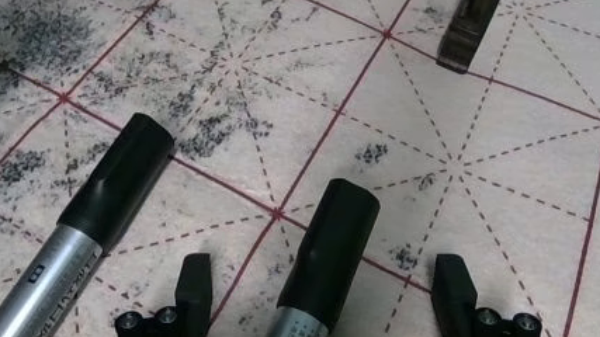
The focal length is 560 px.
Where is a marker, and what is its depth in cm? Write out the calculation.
Position in the image: (99, 212)
Endpoints: (24, 271), (72, 304)
Span in the image = sqrt((72 - 24)**2 + (304 - 271)**2) = 58 px
Real span ~ 1.7 cm
Depth = focal length * real span / span in the image = 560 * 1.7 / 58 = 16.4 cm
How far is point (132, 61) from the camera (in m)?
0.23
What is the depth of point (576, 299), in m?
0.18
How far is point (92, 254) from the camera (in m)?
0.17
